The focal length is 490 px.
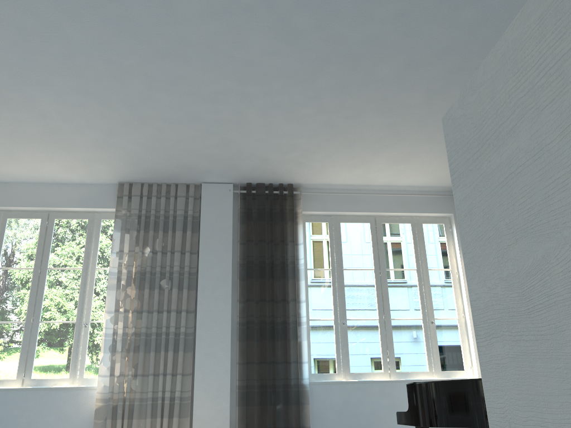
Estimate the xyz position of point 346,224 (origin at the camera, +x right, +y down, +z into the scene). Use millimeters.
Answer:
(766, 58, 6203)

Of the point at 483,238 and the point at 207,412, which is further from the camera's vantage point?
the point at 207,412

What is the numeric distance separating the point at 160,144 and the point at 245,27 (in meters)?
1.92

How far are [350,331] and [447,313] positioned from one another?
122cm

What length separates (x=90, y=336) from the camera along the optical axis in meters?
5.43

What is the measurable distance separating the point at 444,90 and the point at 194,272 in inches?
129

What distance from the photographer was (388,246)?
6161 millimetres

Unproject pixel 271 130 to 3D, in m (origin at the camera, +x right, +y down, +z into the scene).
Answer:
(-0.13, -0.89, 4.88)

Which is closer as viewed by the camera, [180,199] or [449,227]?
[180,199]

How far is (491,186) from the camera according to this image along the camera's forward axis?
48 centimetres

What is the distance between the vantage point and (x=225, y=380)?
5198 mm

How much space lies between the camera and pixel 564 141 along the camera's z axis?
14.6 inches

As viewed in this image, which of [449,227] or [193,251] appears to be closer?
[193,251]

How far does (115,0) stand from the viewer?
10.8ft

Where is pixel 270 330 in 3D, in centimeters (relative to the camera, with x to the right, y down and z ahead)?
(-16, 121, 543)

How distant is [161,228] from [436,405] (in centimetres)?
362

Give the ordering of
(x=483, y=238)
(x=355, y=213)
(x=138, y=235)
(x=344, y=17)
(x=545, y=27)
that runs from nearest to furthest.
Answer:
1. (x=545, y=27)
2. (x=483, y=238)
3. (x=344, y=17)
4. (x=138, y=235)
5. (x=355, y=213)

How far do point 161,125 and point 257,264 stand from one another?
197 centimetres

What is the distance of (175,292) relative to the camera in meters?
5.48

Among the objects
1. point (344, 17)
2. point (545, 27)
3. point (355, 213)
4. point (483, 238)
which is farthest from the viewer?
point (355, 213)

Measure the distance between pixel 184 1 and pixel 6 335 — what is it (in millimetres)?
4125

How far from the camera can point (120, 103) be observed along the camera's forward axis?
14.4 ft

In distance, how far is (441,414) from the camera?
10.9ft
